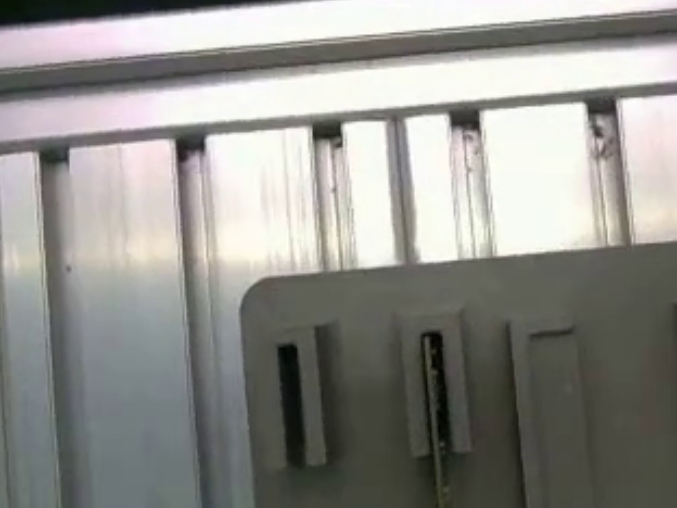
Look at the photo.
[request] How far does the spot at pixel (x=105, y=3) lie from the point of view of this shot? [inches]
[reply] 45.3 in
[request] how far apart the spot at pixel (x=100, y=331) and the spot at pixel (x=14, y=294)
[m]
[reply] 0.027 m
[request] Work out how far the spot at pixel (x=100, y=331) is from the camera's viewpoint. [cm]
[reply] 25.5 cm
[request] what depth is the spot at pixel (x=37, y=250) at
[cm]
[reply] 25.9 cm
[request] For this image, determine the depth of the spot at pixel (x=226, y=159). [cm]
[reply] 25.5 cm
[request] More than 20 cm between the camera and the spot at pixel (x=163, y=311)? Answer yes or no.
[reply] yes
